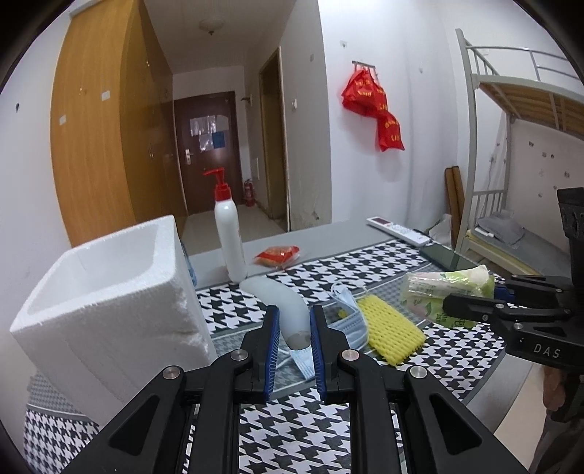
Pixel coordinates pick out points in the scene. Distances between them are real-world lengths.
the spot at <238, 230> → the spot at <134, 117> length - 61.5 inches
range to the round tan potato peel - Not visible
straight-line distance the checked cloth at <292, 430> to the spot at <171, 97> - 155.8 inches
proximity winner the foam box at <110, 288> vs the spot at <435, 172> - The foam box at <110, 288>
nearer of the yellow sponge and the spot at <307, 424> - The spot at <307, 424>
